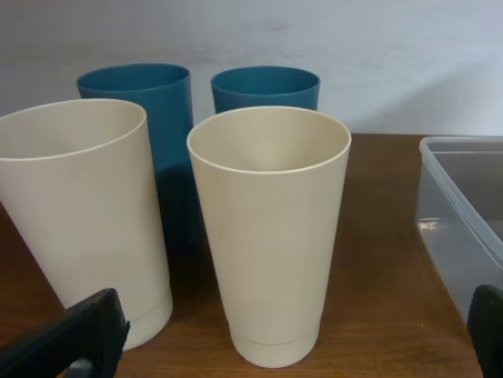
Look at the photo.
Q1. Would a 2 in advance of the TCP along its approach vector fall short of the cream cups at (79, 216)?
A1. yes

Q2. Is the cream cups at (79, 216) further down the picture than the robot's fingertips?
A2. no

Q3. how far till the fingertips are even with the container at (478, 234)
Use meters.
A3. 0.137 m

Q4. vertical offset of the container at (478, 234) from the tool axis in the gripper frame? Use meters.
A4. 0.072 m down

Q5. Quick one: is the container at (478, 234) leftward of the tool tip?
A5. no

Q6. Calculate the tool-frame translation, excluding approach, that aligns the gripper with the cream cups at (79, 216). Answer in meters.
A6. 0.122 m to the left and 0.034 m down

